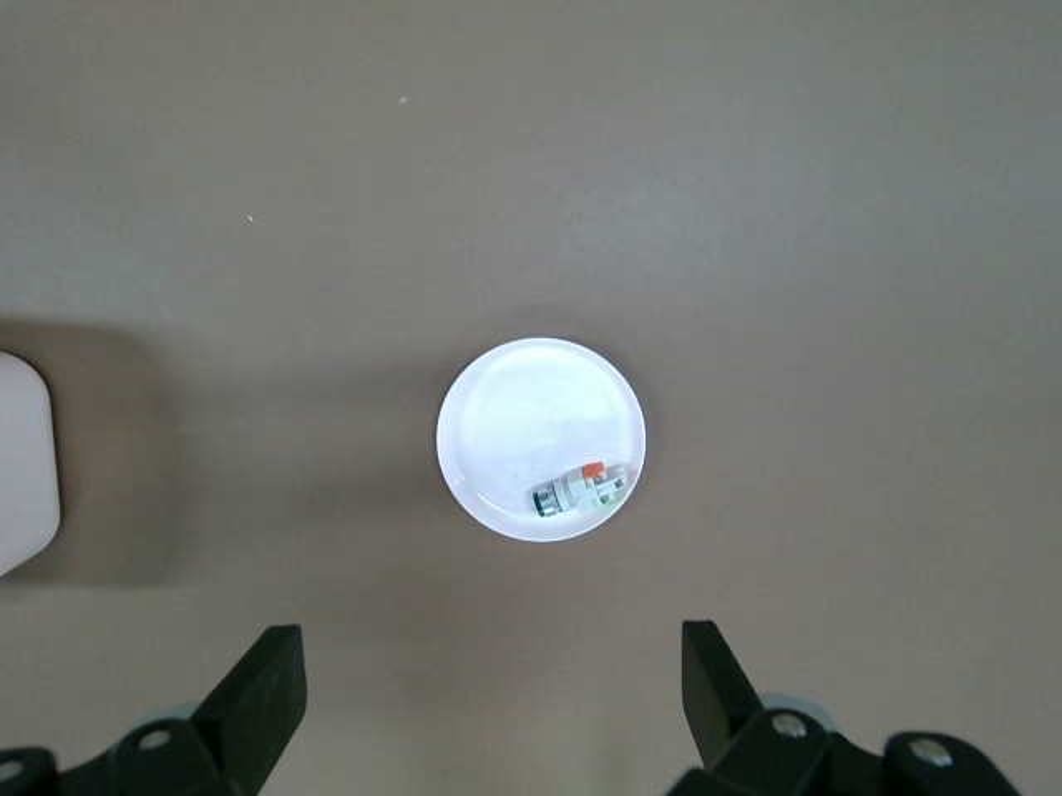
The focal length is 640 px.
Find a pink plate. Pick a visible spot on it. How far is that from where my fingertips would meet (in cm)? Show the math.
Where the fingertips would meet: pixel (492, 634), depth: about 16.4 cm
Pink plate: pixel (531, 415), depth: about 57.6 cm
Ahead = object depth - fingertip depth = 57.6 - 16.4 = 41.2 cm
Right of the fingertips: about 0.8 cm
Down from the fingertips: about -4.7 cm
Distance = sqrt(ahead^2 + right^2 + down^2) = sqrt(41.2^2 + 0.8^2 + (-4.7)^2) = 41.5 cm
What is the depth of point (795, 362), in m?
0.56
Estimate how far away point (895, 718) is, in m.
0.62
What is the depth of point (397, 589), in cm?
61.6
